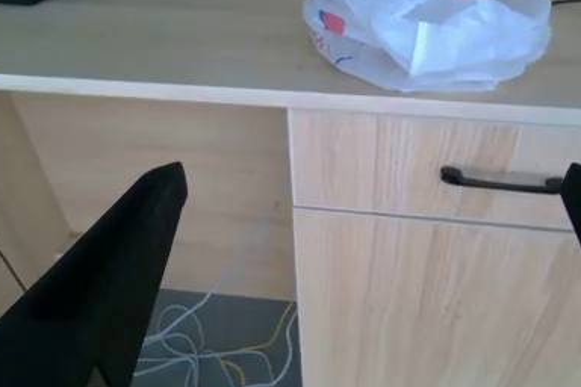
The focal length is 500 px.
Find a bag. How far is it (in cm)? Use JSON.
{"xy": [418, 40], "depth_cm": 37.4}
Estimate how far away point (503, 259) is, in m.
0.536
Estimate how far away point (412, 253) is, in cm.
54.6
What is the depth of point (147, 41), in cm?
51.1
